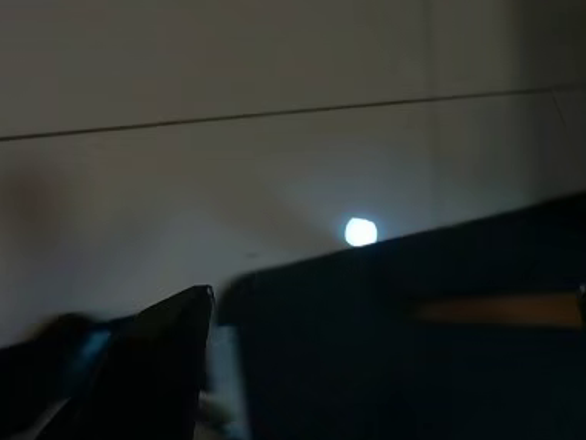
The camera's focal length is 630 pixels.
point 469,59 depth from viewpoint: 91.1 cm
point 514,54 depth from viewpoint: 96.8 cm
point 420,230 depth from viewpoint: 85.9 cm
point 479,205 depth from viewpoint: 93.5 cm
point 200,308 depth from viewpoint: 10.5 cm
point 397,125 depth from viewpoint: 83.7 cm
